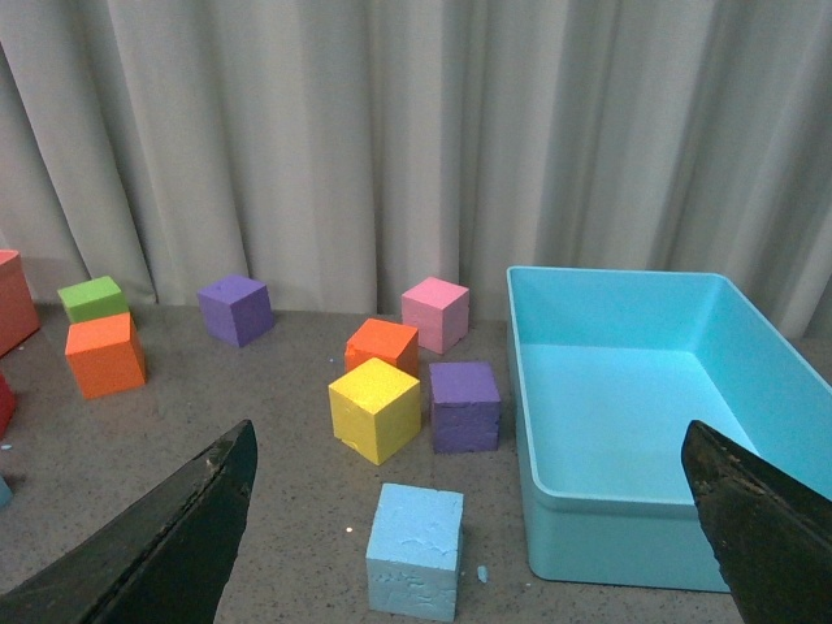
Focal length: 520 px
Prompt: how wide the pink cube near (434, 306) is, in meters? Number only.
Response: 0.08

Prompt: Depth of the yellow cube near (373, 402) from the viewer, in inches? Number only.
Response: 18

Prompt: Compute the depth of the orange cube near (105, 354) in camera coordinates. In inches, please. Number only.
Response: 21

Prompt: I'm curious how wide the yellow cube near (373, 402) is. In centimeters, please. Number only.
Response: 9

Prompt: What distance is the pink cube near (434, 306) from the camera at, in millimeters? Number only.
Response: 600

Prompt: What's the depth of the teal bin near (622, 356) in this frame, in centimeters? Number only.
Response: 62

